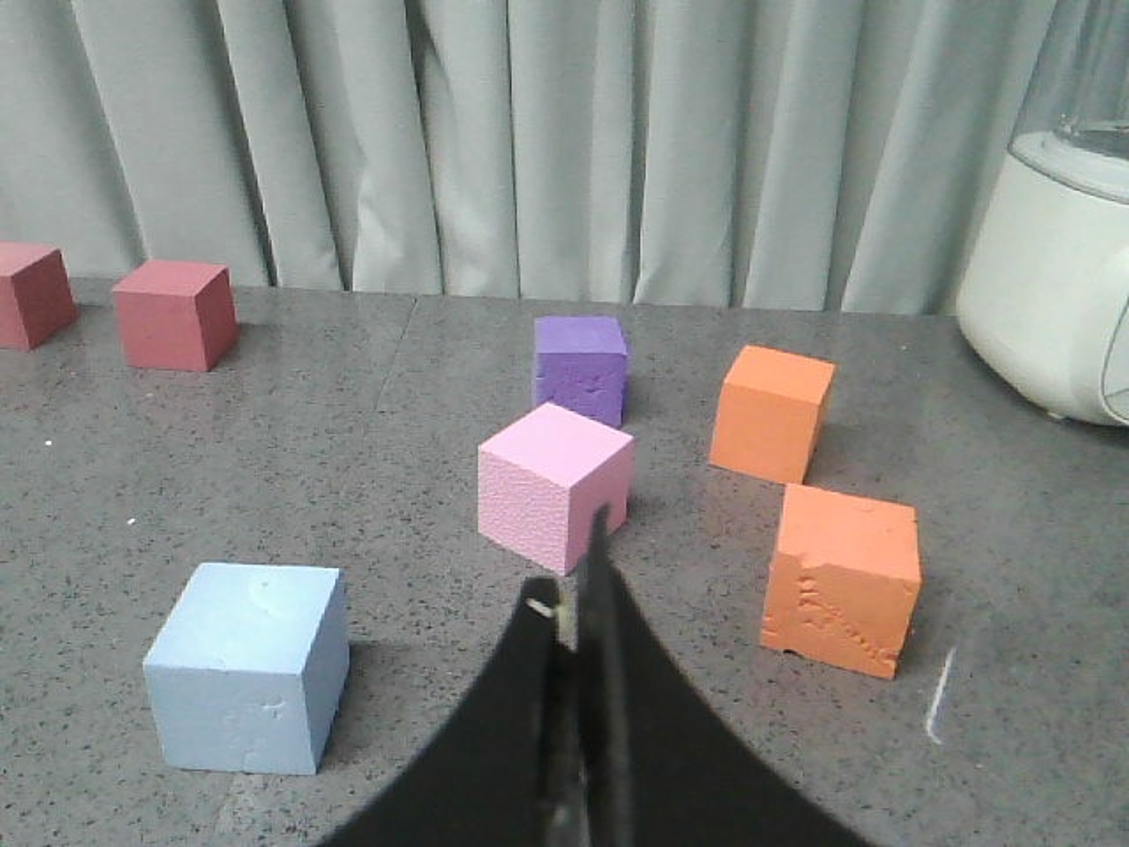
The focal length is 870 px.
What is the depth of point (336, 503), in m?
0.51
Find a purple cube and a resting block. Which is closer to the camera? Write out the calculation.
Purple cube: at (583, 352), depth ~ 56.5 cm
Resting block: at (249, 653), depth ~ 33.2 cm
Compare the depths: 33.2 < 56.5
Answer: resting block
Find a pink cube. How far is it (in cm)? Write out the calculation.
Position in the image: (179, 325)
Opposite edges: (175, 262), (175, 369)
Apparent size = 369 - 262 = 107 px
Actual size ~ 8.0 cm
Depth = focal length * actual size / apparent size = 870 * 8.0 / 107 = 65.0 cm
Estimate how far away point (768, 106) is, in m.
0.70
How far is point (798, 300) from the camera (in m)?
0.78
